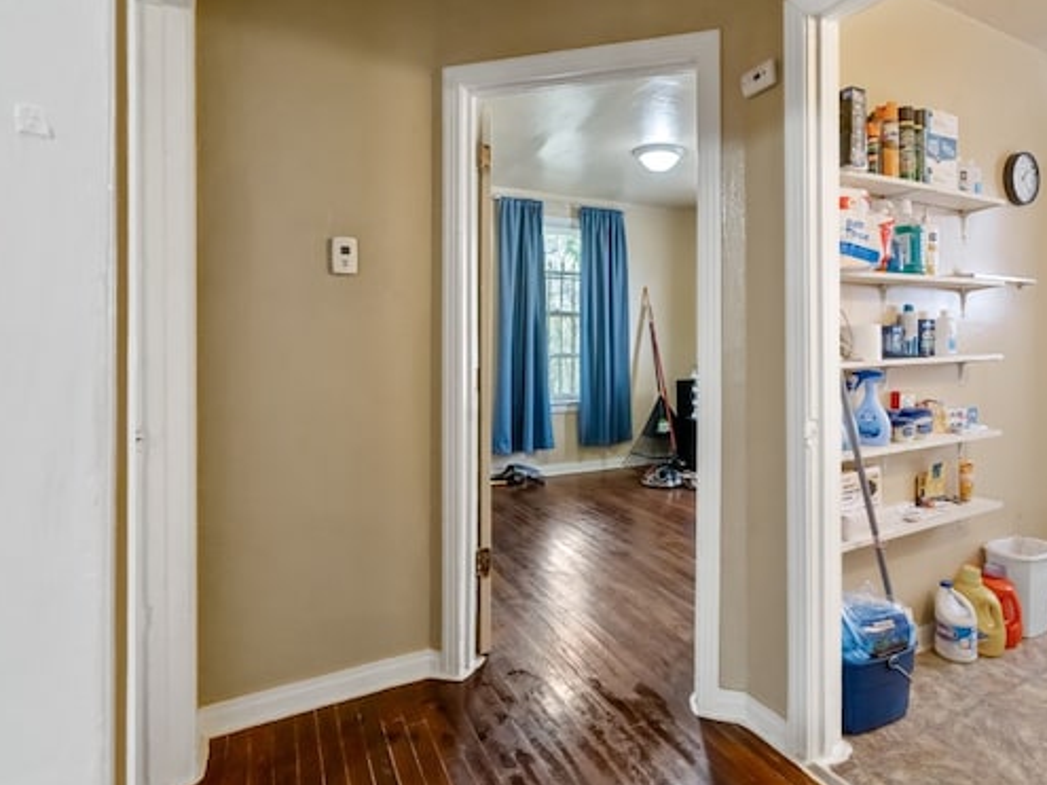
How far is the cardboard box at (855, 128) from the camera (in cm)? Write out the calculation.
Endpoints: (853, 86), (854, 169)
Actual size ≈ 25.8 cm
Apparent size = √((854 - 853)² + (169 - 86)²) = 83 px
Focal length ≈ 630 px
Depth = focal length · actual size / apparent size = 630 · 25.8 / 83 = 195.8 cm
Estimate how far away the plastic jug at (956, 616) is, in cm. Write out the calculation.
Endpoints: (951, 580), (951, 662)
Actual size ≈ 29.8 cm
Apparent size = 662 - 580 = 82 px
Depth = focal length · actual size / apparent size = 630 · 29.8 / 82 = 229.0 cm
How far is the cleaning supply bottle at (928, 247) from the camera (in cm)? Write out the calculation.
Endpoints: (928, 214), (930, 275)
Actual size ≈ 22.0 cm
Apparent size = √((930 - 928)² + (275 - 214)²) = 61 px
Depth = focal length · actual size / apparent size = 630 · 22.0 / 61 = 227.2 cm
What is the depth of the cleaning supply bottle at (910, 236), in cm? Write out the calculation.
Endpoints: (908, 198), (905, 273)
Actual size ≈ 26.0 cm
Apparent size = √((908 - 905)² + (273 - 198)²) = 75 px
Depth = focal length · actual size / apparent size = 630 · 26.0 / 75 = 218.4 cm
